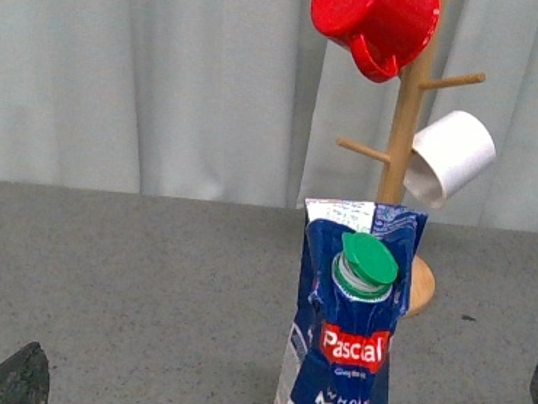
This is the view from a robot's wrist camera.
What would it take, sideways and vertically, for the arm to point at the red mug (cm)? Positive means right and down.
[+9.2, -1.6]
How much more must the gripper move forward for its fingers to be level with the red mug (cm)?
35.2
